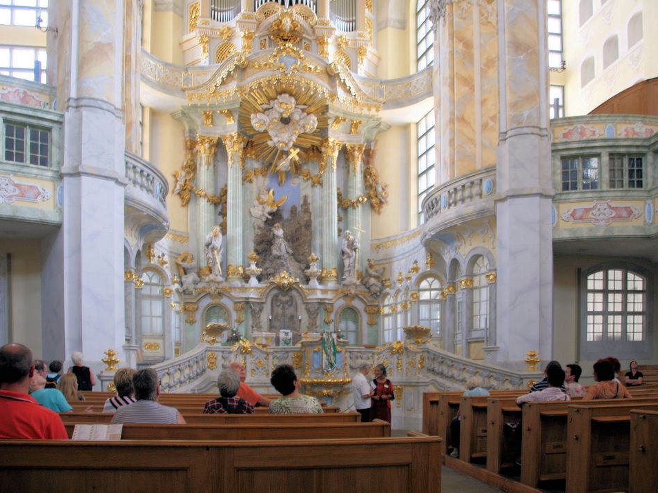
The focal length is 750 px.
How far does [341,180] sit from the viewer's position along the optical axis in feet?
98.1

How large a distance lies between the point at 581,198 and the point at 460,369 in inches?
199

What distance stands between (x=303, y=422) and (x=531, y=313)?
39.8 ft

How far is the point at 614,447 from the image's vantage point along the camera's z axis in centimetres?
709

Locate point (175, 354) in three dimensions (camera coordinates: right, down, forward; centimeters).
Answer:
(-524, 369, 2569)

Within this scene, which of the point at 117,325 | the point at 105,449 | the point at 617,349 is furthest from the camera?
the point at 617,349

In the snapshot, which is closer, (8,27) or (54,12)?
(54,12)

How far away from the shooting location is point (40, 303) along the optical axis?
56.0 ft

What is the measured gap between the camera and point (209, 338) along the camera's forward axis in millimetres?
18582

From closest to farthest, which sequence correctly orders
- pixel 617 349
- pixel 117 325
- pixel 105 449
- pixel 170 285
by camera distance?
pixel 105 449 < pixel 117 325 < pixel 617 349 < pixel 170 285

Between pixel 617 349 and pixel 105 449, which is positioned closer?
pixel 105 449

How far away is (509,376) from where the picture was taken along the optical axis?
16.0 meters

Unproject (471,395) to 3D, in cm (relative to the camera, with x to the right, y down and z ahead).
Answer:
(198, 207, 1048)

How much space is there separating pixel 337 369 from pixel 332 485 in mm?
14895

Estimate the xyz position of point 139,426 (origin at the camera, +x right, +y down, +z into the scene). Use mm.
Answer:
(-1306, 1244, 5209)

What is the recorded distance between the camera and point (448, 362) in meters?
17.3

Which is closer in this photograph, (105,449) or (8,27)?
(105,449)

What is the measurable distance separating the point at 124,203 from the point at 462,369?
28.0 feet

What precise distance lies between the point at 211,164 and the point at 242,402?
2238cm

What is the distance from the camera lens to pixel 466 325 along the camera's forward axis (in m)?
21.5

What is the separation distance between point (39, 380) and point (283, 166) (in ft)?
74.2

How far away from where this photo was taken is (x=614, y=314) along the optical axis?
66.6 feet

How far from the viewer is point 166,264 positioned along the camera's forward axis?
26.0 metres
